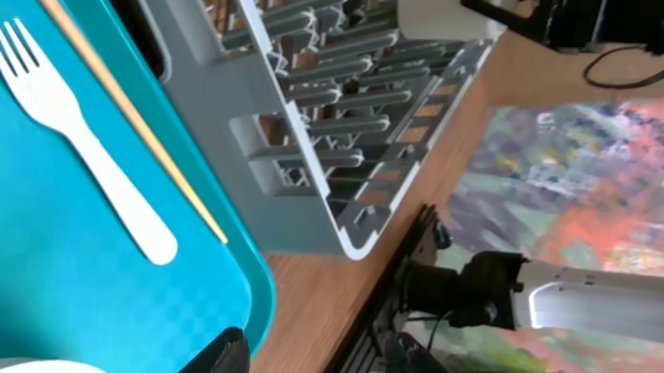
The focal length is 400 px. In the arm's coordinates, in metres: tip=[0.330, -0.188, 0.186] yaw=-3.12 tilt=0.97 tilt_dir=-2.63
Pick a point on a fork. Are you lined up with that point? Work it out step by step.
Fork: pixel (42, 93)
Where the gripper would land if lowered vertically: (30, 250)
Offset right in the picture ~ 0.007 m
Offset up in the picture ~ 0.084 m
Picture right, in the arm's axes = (cos(yaw), sin(yaw)) = (cos(-3.12), sin(-3.12)) = (-1.000, -0.022)
Picture up, in the arm's axes = (-sin(yaw), cos(yaw)) = (0.022, -1.000)
Move = offset right * picture right + offset up * picture up = 0.007 * (-1.000, -0.022) + 0.084 * (0.022, -1.000) = (-0.005, -0.084) m
New position = tip + move = (0.330, -0.188) + (-0.005, -0.084) = (0.325, -0.272) m
Length of the move = sqrt((-0.005)**2 + (-0.084)**2) = 0.084 m
Lined up (within 0.02 m)? 0.084 >= 0.02, so no
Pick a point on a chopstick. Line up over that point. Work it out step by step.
Chopstick: pixel (139, 127)
Where the gripper would land if lowered vertically: (30, 250)
Offset right in the picture ~ 0.063 m
Offset up in the picture ~ 0.072 m
Picture right, in the arm's axes = (cos(yaw), sin(yaw)) = (cos(-3.12), sin(-3.12)) = (-1.000, -0.022)
Picture up, in the arm's axes = (-sin(yaw), cos(yaw)) = (0.022, -1.000)
Move = offset right * picture right + offset up * picture up = 0.063 * (-1.000, -0.022) + 0.072 * (0.022, -1.000) = (-0.061, -0.073) m
New position = tip + move = (0.330, -0.188) + (-0.061, -0.073) = (0.269, -0.261) m
Length of the move = sqrt((-0.061)**2 + (-0.073)**2) = 0.095 m
Lined up before the move (within 0.02 m)? 0.095 >= 0.02, so no
